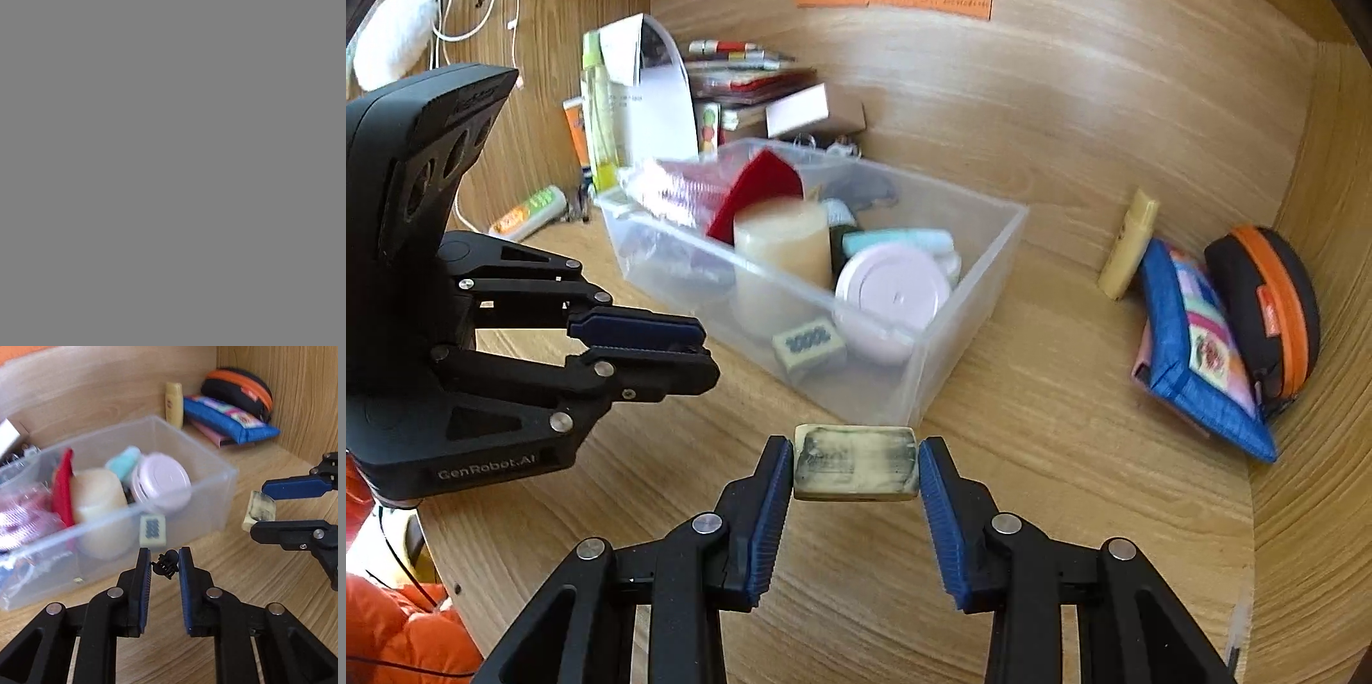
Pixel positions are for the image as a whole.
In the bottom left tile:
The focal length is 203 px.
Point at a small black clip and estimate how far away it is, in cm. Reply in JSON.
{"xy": [164, 565], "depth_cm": 11.9}
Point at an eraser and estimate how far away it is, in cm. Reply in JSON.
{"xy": [260, 512], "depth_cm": 14.4}
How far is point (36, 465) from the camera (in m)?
0.22
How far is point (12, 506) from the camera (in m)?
0.12
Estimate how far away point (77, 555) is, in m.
0.13
